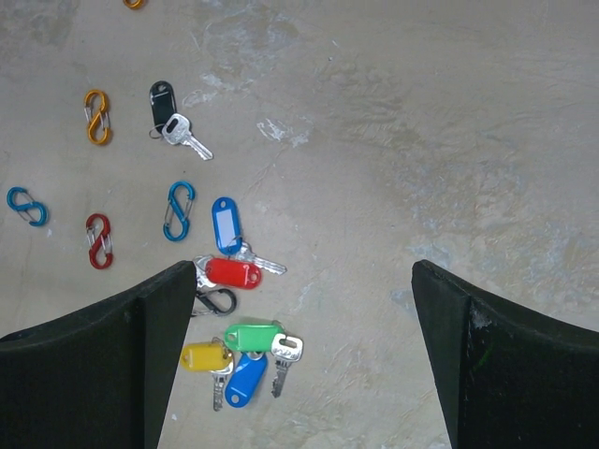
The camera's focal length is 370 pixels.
Compute the depth of the blue-tagged key at column 225, row 224 in camera coordinates. In cm, please.
Answer: About 30.4 cm.
State whether the blue-tagged key at column 225, row 224 appears left or right of the gripper.
Answer: Left.
